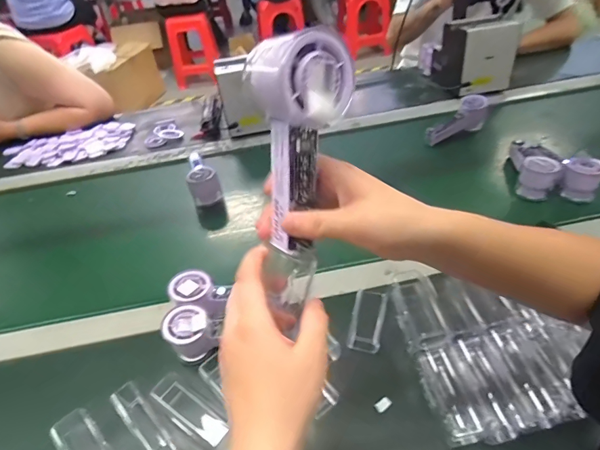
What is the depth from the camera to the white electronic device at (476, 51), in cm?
93.5
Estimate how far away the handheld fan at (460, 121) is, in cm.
84.3
